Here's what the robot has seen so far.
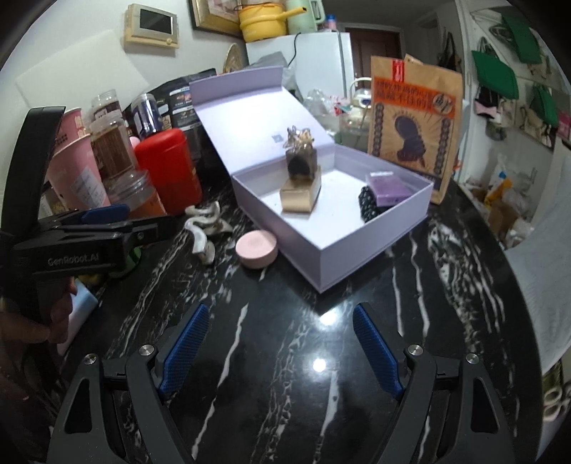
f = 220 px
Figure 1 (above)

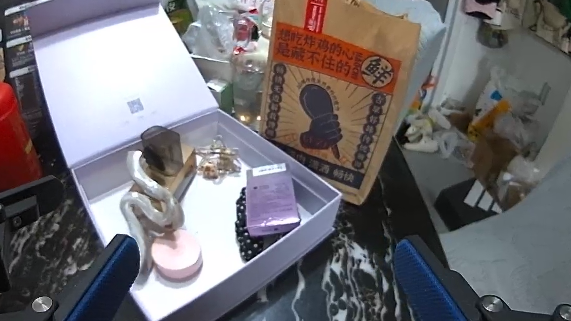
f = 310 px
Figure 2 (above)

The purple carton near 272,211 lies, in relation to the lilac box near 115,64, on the right side of it in the image.
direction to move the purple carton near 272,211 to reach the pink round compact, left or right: left
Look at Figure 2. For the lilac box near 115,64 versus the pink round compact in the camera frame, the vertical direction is up.
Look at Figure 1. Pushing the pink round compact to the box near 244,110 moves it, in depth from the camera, farther
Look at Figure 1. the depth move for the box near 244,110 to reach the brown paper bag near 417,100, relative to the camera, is closer
